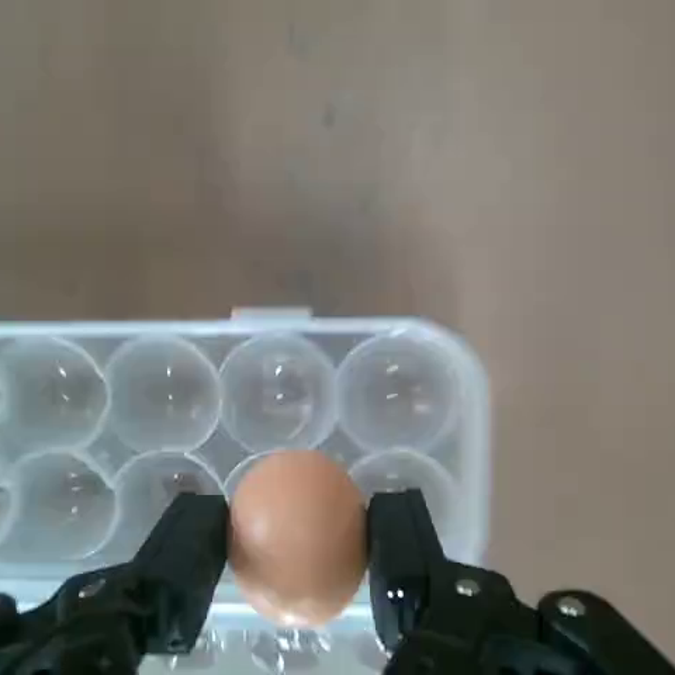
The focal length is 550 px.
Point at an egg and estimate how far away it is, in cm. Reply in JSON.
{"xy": [297, 556], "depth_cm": 11.8}
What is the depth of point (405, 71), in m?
0.223
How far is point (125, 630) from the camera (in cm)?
8.8
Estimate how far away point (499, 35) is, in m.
0.219
